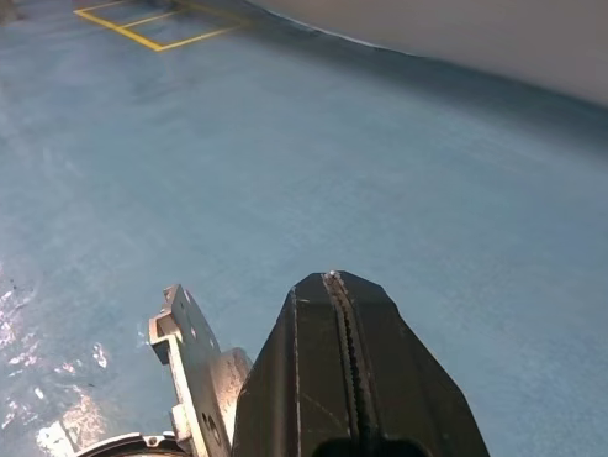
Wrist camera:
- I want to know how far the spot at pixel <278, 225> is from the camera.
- About 382 millimeters.
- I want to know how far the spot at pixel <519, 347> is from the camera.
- About 280 millimeters.
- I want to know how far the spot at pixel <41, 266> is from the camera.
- About 346 millimeters.
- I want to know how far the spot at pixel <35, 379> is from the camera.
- About 269 millimeters.
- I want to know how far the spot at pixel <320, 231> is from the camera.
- About 373 millimeters.
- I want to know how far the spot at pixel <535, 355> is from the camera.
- About 276 millimeters.
